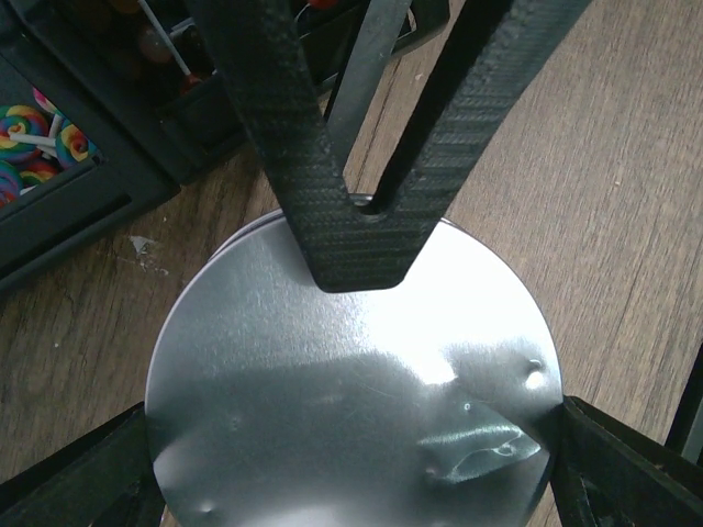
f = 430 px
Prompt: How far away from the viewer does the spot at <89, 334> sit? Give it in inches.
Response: 7.6

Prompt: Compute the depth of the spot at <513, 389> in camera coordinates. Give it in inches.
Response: 3.3

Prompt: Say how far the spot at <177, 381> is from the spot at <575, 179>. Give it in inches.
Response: 7.4

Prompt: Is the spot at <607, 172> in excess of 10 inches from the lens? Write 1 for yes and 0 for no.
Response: 0

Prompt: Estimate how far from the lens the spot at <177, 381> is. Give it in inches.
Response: 3.2

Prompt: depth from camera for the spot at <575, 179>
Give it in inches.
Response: 7.7

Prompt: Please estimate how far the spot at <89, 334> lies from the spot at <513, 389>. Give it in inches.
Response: 7.4

